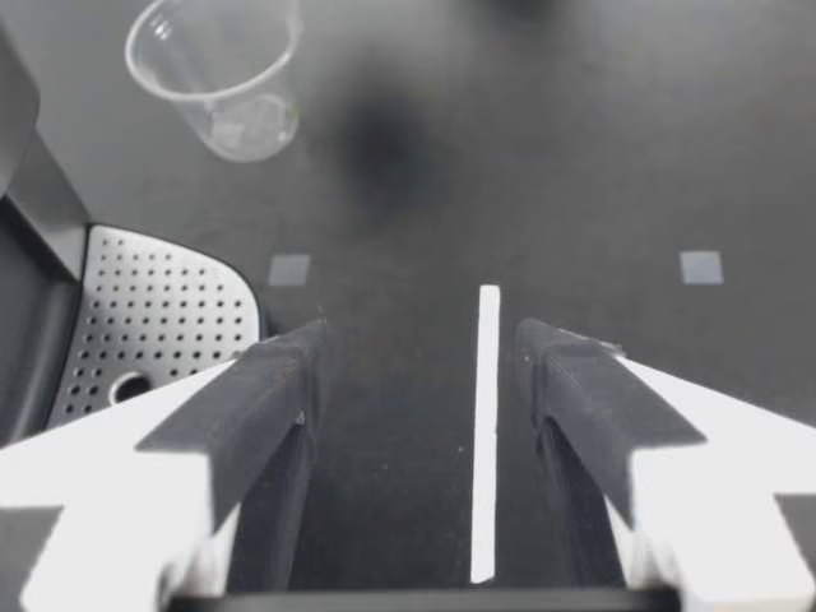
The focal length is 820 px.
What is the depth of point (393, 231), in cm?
43.7
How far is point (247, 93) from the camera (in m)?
0.41
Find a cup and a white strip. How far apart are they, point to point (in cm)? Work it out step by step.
Cup: at (213, 58), depth ≈ 46.4 cm
White strip: at (482, 523), depth ≈ 35.7 cm
Difference across the image ≈ 27.9 cm
Depth difference = 46.4 - 35.7 = 10.7 cm
Straight-line distance = √(difference across the image² + depth difference²) = √(27.9² + 10.7²) = 29.9 cm
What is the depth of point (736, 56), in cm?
47.2
